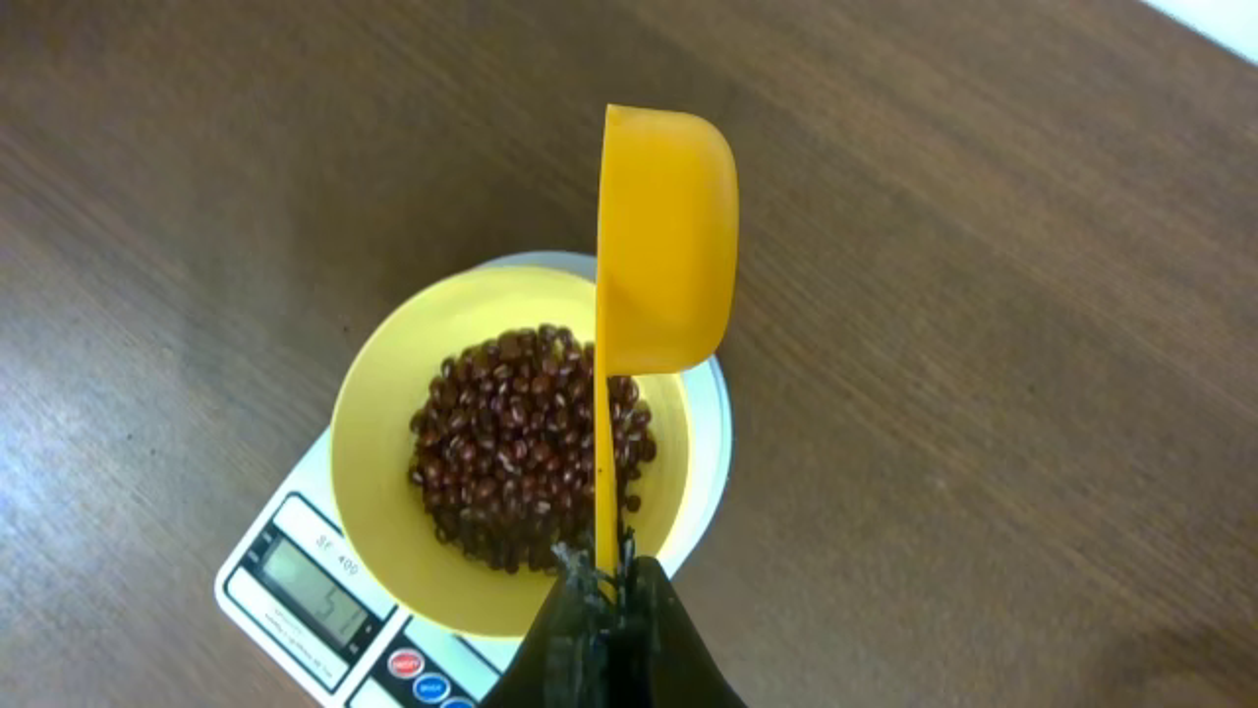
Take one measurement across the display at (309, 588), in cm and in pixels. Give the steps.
Real span ≈ 5.0 cm
Opposite edges: (271, 550), (353, 632)
Apparent span = √((353 − 271)² + (632 − 550)²) = 116 px
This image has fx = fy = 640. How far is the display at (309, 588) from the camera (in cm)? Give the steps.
Depth = focal length × real span ÷ apparent span = 640 × 5.0 ÷ 116 = 27.6 cm
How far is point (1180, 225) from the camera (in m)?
0.29
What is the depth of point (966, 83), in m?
0.30
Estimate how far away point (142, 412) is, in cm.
30.5
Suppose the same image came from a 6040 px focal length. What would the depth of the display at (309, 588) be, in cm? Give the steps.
Depth = focal length × real span ÷ apparent span = 6040 × 5.0 ÷ 116 = 260.3 cm
